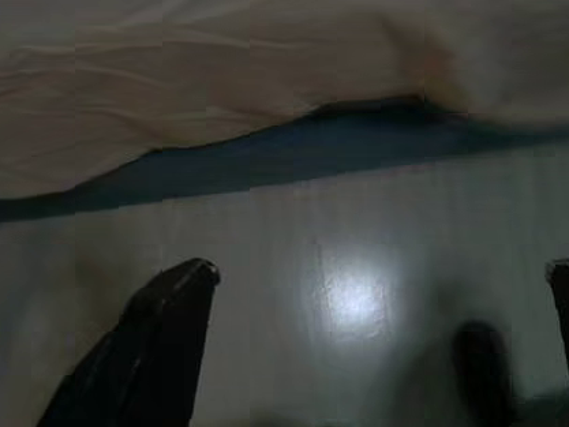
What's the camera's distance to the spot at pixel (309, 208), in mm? 718
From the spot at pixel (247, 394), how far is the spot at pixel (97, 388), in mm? 616
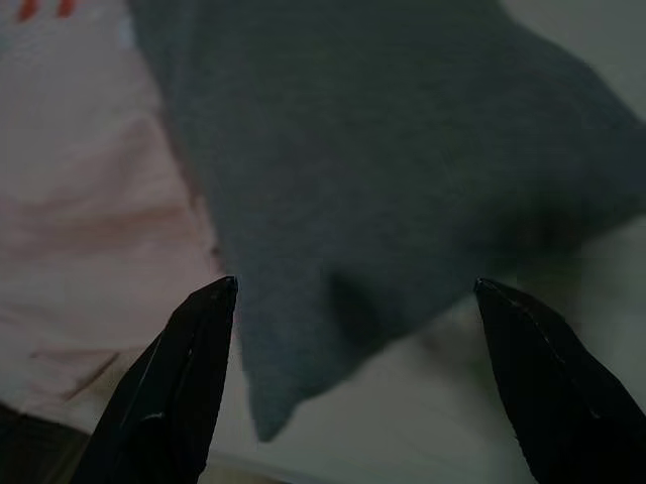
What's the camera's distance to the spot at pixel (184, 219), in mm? 313
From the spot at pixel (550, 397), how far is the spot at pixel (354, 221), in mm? 114
